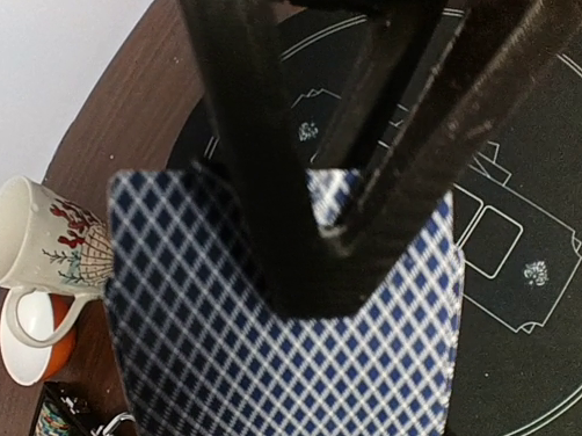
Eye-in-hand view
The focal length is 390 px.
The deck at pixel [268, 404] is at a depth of 2.4 inches.
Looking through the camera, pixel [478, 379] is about 9.0 inches away.
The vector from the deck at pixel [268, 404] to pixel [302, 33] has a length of 15.4 inches.
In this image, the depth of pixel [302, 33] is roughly 14.9 inches.
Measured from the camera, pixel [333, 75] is 13.6 inches away.
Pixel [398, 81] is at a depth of 2.9 inches.
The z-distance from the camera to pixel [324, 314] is 2.3 inches.
